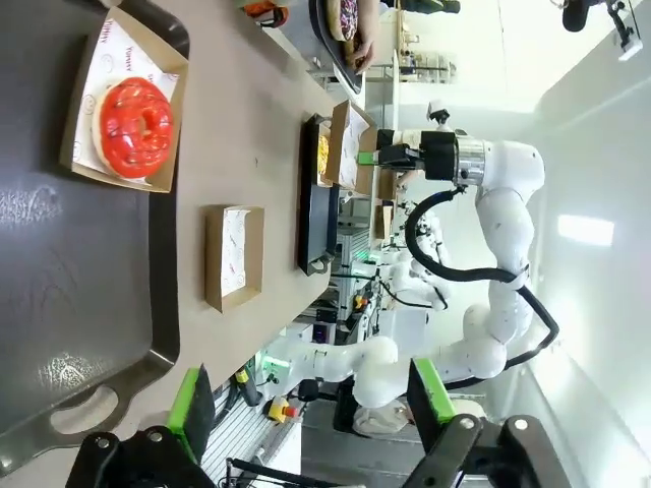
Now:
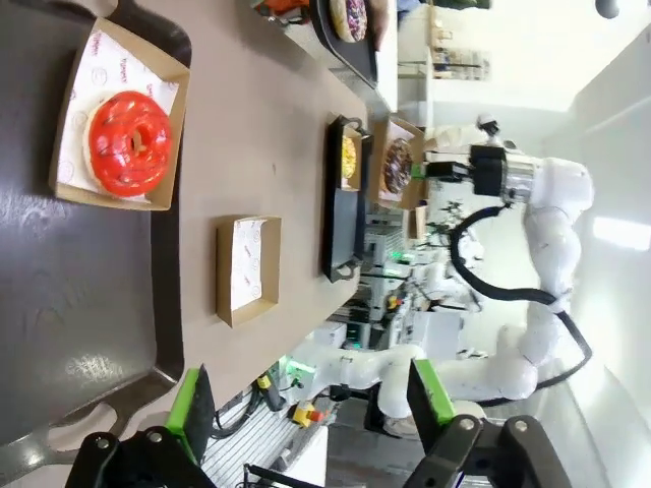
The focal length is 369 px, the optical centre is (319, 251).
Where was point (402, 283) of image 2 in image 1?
[368, 282]
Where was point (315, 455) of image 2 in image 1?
[291, 452]
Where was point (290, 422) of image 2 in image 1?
[266, 418]
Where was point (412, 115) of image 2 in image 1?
[378, 118]
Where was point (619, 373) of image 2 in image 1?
[585, 365]
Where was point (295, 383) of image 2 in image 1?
[271, 378]
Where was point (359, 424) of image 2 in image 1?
[327, 425]
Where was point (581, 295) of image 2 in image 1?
[548, 289]
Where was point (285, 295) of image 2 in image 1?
[267, 285]
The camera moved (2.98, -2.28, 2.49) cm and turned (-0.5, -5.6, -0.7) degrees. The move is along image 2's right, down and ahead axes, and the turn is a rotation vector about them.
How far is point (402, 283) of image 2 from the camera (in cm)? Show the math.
Same point in image 1: (368, 282)
Lens distortion: small
Corrected for the turn = (368, 282) rotated by (0.5, 5.6, 0.7) degrees = (405, 280)
Parallax in x = 405 - 402 = 3 px, too small to triangulate
Estimated depth ~ 277.7 cm
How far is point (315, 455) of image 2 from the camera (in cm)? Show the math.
Same point in image 1: (291, 452)
Lens distortion: too large to triangulate
Estimated depth ~ 124.1 cm
